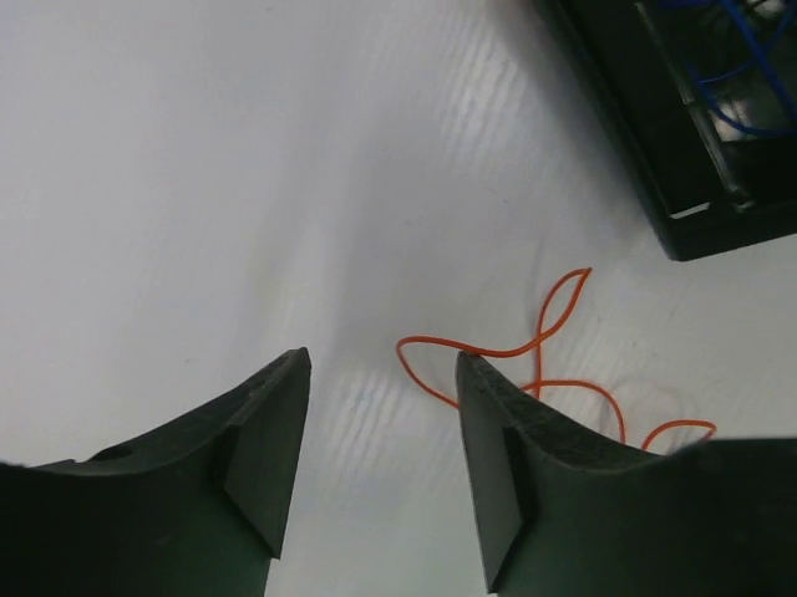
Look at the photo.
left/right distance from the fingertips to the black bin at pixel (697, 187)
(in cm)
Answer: For the fingers to line up with the black bin at pixel (697, 187), the hand should shift 9.5 cm to the right.
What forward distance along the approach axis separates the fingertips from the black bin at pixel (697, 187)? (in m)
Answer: Along the gripper's pointing direction, the black bin at pixel (697, 187) lies ahead of the fingertips by 0.038 m.
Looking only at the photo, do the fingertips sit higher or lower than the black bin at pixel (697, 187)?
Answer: The fingertips are lower in the photo.
